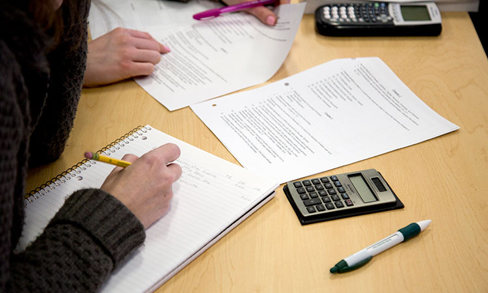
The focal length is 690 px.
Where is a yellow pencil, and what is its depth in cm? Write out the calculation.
Pixel: (106, 159)
Edge pixels: (84, 153), (129, 164)
Size in the image = √((129 - 84)² + (164 - 153)²) = 46 px
Physical size ≈ 4.9 cm
Distance from the camera = focal length × physical size / size in the image = 690 × 4.9 / 46 = 73.5 cm
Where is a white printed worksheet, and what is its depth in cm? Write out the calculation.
Pixel: (322, 120)
Edge pixels: (211, 129), (457, 125)
Size in the image = √((457 - 211)² + (129 - 125)²) = 246 px
Physical size ≈ 31.9 cm
Distance from the camera = focal length × physical size / size in the image = 690 × 31.9 / 246 = 89.5 cm
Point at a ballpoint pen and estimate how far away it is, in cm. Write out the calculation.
Pixel: (379, 247)
Edge pixels: (332, 273), (431, 221)
Size in the image = √((431 - 332)² + (273 - 221)²) = 112 px
Physical size ≈ 11.7 cm
Distance from the camera = focal length × physical size / size in the image = 690 × 11.7 / 112 = 72.1 cm
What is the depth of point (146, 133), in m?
0.86
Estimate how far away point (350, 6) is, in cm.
108.1
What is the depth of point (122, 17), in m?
1.10
